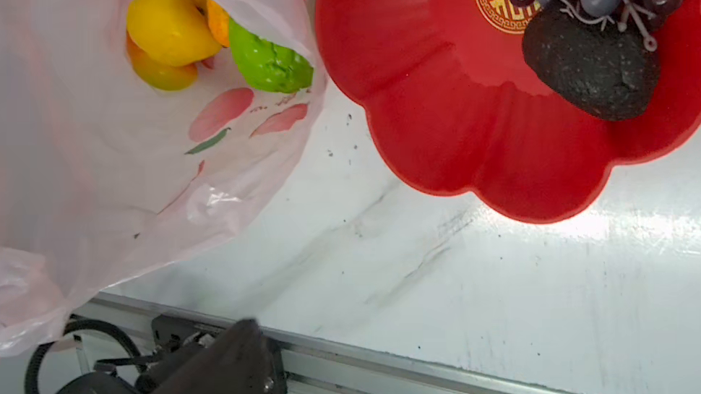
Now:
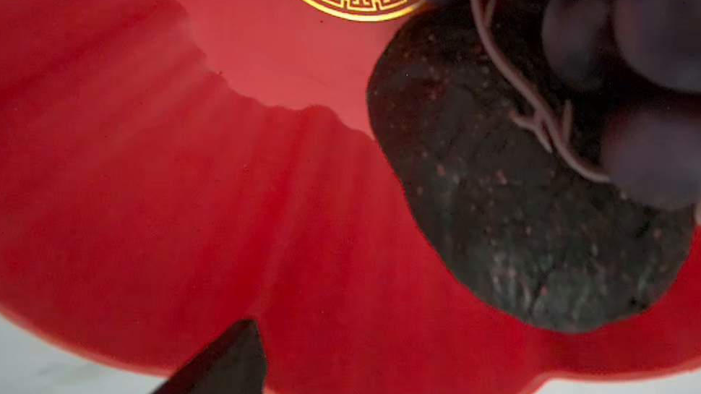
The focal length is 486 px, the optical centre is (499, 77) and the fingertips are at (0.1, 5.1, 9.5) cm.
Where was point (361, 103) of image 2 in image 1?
[522, 63]
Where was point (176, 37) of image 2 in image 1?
[451, 58]
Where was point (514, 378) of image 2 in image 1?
[598, 172]
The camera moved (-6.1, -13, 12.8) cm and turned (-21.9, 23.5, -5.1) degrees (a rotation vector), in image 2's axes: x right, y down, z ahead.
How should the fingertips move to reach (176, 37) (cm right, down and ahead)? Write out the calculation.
Match in image 1: (451, 58)
Lens distortion: small
Without the rotation = (451, 58) rotated by (21.9, -23.5, 5.1) degrees = (220, -178)
Shift in y = -178 − 37 = -215 px
Pixels from centre = -178 − 77 = -255 px
Depth = (focal length × move down − pixels from centre × move ahead) ÷ shift = (486 × (-13) − (-255) × 12.8) ÷ (-215) = (-6318 − (-3264)) ÷ (-215) = -3054 ÷ (-215) = 14.2 cm
Right of the camera = (x − centre x) × depth ÷ focal length = (176 − 499) × 14.2 ÷ 486 = -9.4 cm
Down from the camera = (y − centre y) × depth ÷ focal length = (37 − 77) × 14.2 ÷ 486 = -1.2 cm
Offset = (right, down, depth) − fingertips = (-9.4, -1.2, 14.2) − (0.1, 5.1, 9.5) = (-9.5, -6.3, 4.7) cm
Between the fingers? no
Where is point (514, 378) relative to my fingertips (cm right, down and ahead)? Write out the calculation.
Match in image 1: (598, 172)
Lens distortion: small
Without the rotation = (598, 172) rotated by (21.9, -23.5, 5.1) degrees = (393, -19)
Shift in y = -19 − 378 = -397 px
Pixels from centre = -19 − 77 = -96 px
Depth = (focal length × move down − pixels from centre × move ahead) ÷ shift = (486 × (-13) − (-96) × 12.8) ÷ (-397) = (-6318 − (-1228.8)) ÷ (-397) = -5089.2 ÷ (-397) = 12.8 cm
Right of the camera ≈ 0.4 cm
Down from the camera ≈ 7.4 cm
Offset = (right, down, depth) − fingertips = (0.4, 7.4, 12.8) − (0.1, 5.1, 9.5) = (0.3, 2.3, 3.3) cm
Between the fingers? no
